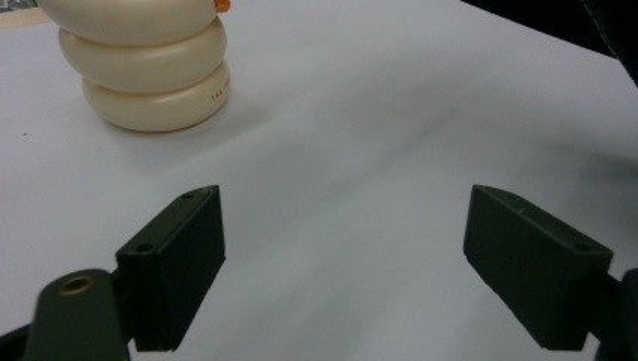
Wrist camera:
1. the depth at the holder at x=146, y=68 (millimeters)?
about 194 mm
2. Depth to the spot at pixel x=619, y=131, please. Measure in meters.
about 0.304 m
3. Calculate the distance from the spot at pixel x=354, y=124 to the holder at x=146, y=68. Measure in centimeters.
about 15.5 cm
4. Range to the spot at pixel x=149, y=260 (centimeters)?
about 6.5 cm
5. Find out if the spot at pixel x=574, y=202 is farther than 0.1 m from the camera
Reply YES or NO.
YES
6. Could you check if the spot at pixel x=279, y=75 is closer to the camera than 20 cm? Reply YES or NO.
NO
